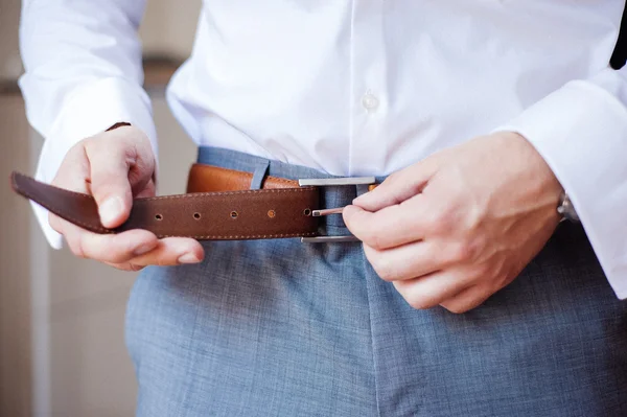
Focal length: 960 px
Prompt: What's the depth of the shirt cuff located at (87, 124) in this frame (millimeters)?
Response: Around 689 millimeters.

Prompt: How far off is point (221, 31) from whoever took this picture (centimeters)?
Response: Around 66.7 centimeters.

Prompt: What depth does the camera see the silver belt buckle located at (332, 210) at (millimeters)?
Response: Around 612 millimeters.

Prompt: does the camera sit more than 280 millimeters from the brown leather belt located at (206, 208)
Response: Yes.

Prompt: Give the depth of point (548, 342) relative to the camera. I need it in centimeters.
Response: Around 60.4 centimeters.

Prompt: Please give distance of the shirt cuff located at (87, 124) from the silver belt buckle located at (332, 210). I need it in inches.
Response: Around 7.9 inches.

